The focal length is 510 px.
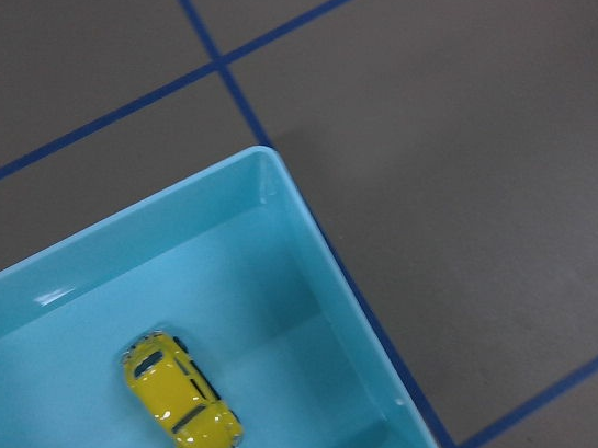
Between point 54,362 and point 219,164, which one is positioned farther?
point 54,362

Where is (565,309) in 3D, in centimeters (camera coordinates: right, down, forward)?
(21.5, 6.9, 41.3)

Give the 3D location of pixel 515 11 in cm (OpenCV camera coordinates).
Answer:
(19.8, -19.5, 47.4)

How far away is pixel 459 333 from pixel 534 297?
6.9 centimetres

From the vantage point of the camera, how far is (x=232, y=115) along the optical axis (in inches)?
17.59

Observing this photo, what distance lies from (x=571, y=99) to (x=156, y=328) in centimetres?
40.7

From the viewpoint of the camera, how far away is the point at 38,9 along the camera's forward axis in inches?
18.48

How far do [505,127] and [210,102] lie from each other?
0.259m

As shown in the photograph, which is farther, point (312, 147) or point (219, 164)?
point (312, 147)

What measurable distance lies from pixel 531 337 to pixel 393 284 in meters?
0.117

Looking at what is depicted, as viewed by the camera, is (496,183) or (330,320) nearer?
(330,320)

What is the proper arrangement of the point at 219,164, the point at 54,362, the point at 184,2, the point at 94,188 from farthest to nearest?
the point at 184,2
the point at 94,188
the point at 54,362
the point at 219,164

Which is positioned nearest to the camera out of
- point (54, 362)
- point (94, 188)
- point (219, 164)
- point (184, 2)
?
point (219, 164)

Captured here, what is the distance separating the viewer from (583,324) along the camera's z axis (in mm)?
414

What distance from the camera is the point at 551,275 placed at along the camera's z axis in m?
0.419

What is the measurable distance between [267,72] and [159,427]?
311 mm

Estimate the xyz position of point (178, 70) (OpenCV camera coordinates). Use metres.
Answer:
(-0.109, -0.138, 0.456)

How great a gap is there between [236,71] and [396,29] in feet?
0.496

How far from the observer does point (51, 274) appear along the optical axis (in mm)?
341

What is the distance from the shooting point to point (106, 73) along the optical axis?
454 mm

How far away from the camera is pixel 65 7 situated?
1.542 ft

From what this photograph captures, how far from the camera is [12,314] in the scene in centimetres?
36.7

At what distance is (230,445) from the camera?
36.3 centimetres
